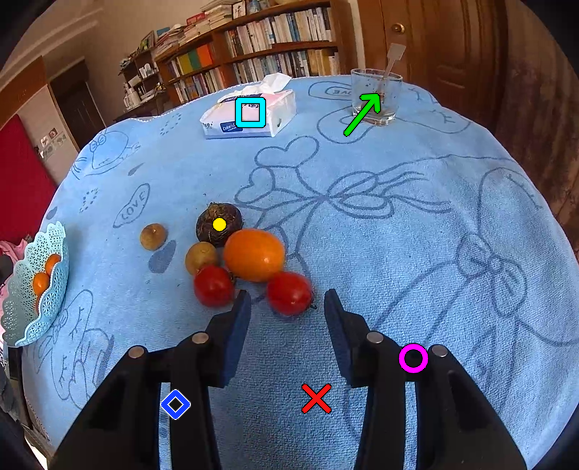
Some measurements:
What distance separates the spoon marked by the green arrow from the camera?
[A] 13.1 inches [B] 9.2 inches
B

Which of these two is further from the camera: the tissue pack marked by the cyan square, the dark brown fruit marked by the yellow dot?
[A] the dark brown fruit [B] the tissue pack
B

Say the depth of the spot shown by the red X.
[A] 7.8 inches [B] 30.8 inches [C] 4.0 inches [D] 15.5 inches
C

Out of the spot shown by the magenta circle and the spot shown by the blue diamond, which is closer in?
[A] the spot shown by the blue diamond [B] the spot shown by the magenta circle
A

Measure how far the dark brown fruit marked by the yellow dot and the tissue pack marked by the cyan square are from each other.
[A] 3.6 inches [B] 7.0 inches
B

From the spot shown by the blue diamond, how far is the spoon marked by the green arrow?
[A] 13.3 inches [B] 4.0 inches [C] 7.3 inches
A

